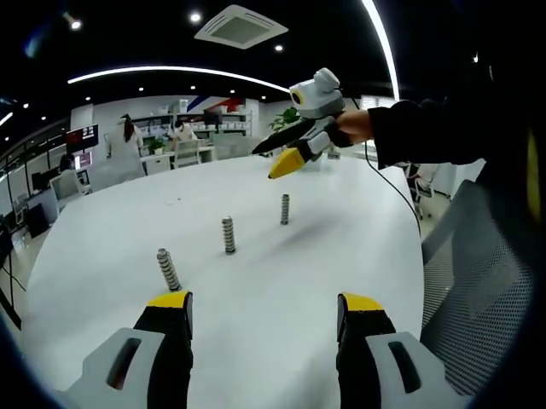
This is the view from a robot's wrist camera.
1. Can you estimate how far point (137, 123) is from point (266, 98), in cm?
My estimate is 489.3 cm.
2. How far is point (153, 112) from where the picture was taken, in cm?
Somewhere near 400.1 cm.
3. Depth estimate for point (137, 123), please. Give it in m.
3.710 m or so.
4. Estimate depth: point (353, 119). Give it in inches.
Close to 9.2 in.
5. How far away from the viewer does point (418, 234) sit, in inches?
It's 11.6 in away.
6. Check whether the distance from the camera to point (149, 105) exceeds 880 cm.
nope
